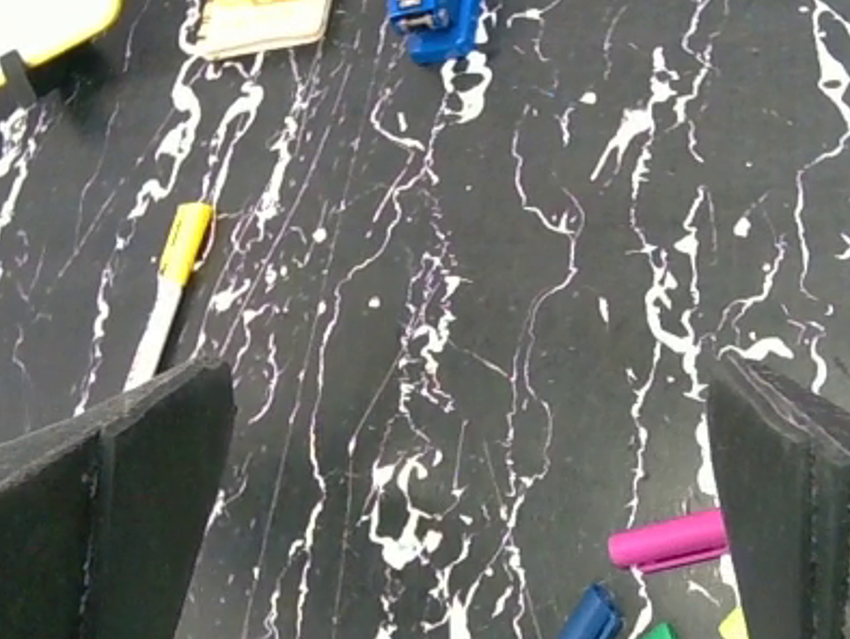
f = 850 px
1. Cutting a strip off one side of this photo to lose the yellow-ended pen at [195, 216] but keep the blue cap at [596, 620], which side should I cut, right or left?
left
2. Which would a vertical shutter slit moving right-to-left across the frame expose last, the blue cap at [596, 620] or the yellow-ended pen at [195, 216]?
the yellow-ended pen
